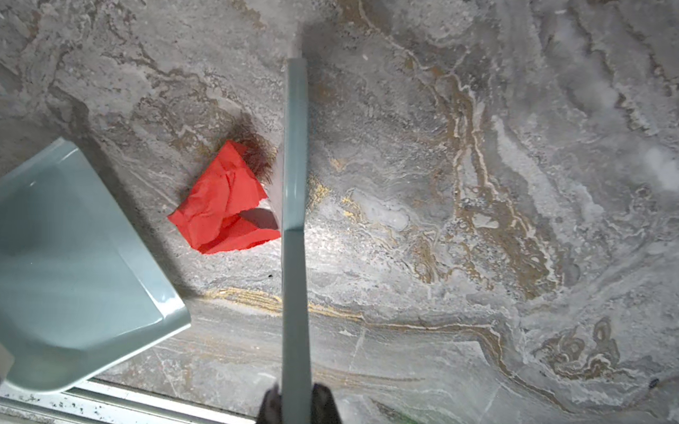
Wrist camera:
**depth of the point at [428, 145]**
209 mm

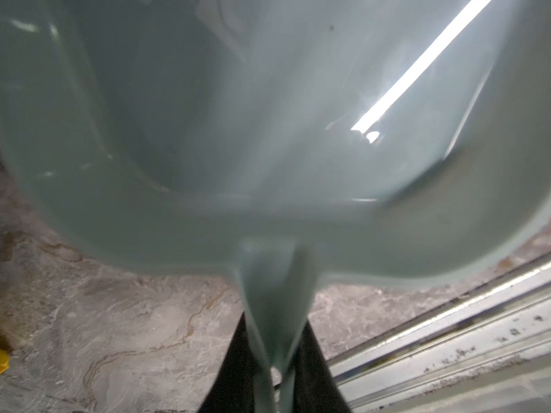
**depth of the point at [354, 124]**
65 mm

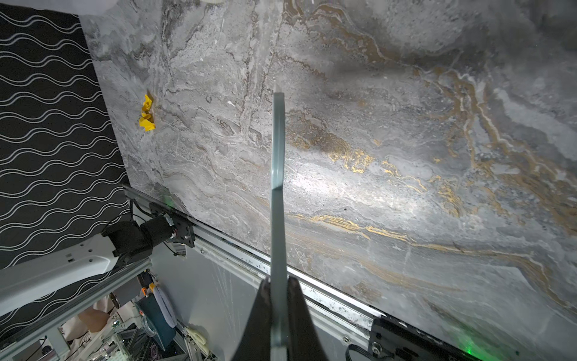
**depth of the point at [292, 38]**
222 mm

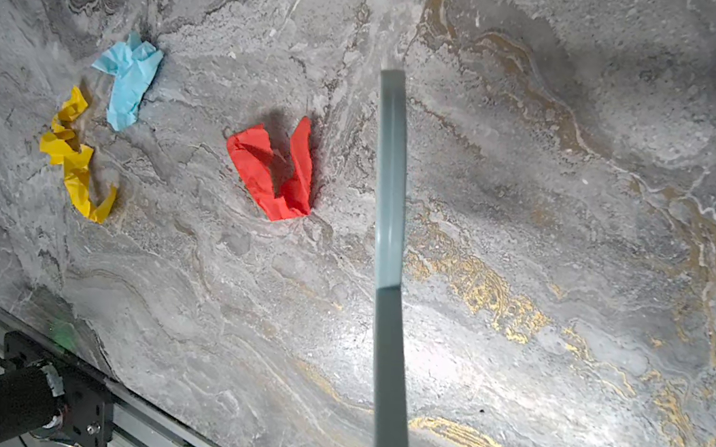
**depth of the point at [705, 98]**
203 mm

